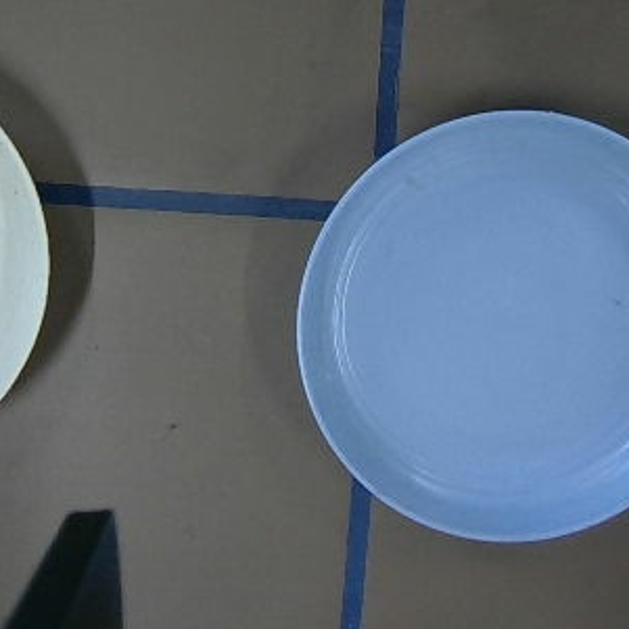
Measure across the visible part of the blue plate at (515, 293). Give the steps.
True span ≈ 20.3 cm
Edges: (515, 111), (515, 540)
Apparent span = 540 − 111 = 429 px
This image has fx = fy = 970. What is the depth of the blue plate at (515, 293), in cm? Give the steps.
Distance = focal length × true span / apparent span = 970 × 20.3 / 429 = 45.9 cm
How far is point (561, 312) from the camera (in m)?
0.468
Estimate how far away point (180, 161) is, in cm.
46.3
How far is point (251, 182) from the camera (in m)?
0.465
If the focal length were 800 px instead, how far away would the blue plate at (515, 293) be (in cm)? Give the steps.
Distance = focal length × true span / apparent span = 800 × 20.3 / 429 = 37.9 cm
